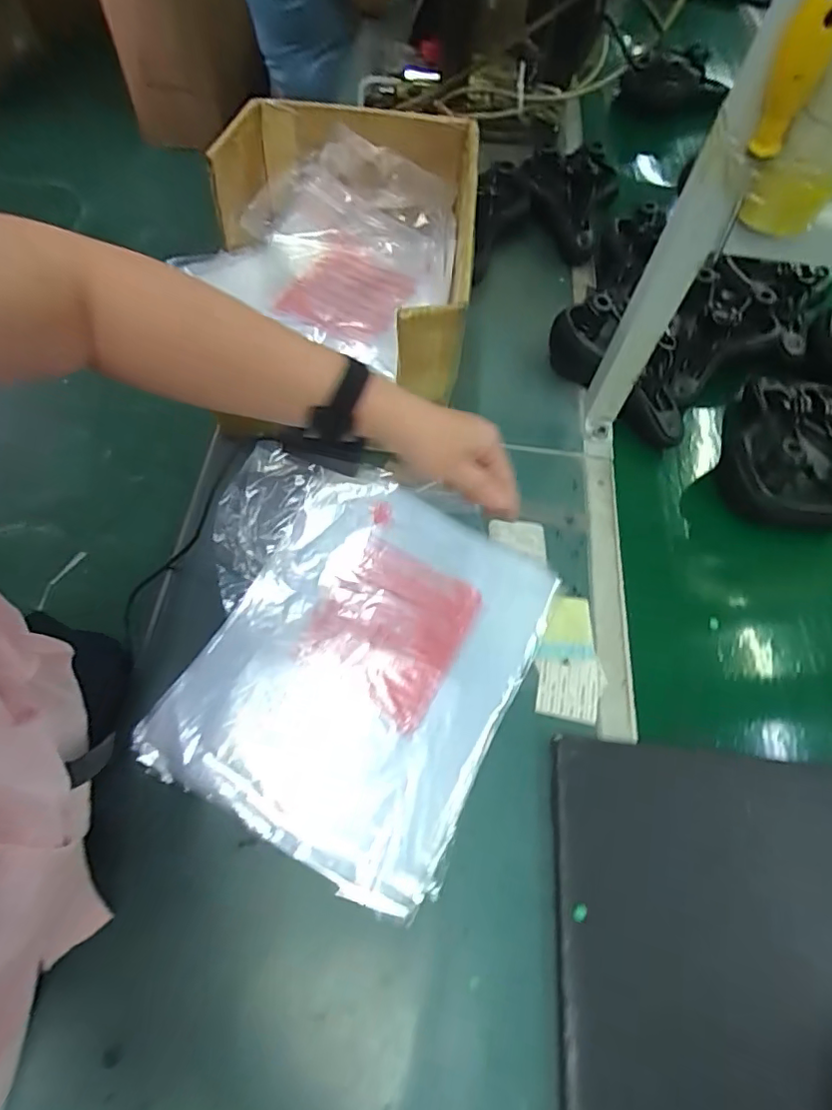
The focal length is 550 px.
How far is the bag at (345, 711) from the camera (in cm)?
60.4
